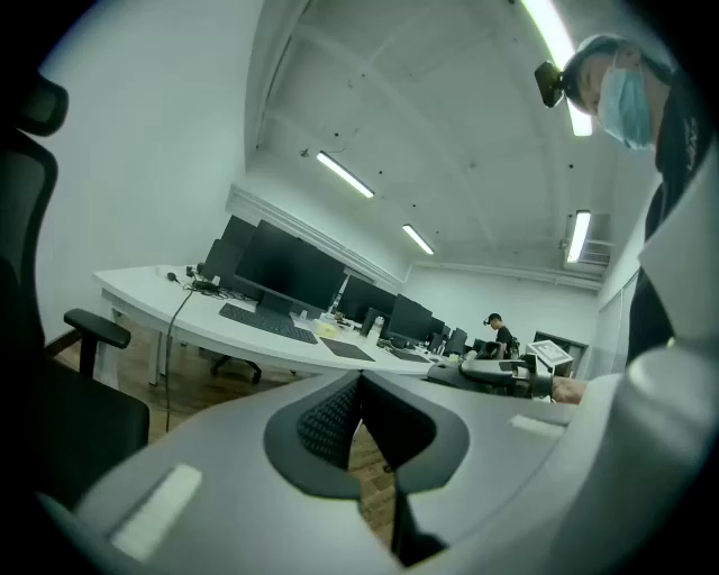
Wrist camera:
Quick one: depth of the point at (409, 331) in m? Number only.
1.37
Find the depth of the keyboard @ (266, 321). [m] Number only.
0.66
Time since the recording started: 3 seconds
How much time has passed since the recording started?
3 seconds
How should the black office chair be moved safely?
Hold it firmly by the backrest and roll it slowly, keeping clear of cables on the floor.
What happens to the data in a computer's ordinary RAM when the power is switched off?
It is lost, because ordinary RAM needs power to keep its data.
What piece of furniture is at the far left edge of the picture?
It is a black office chair with an armrest.
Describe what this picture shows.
A wide-angle view of a white-walled office shows a gripper in the foreground, a long white desk lined with black monitors, and two people on the right side.
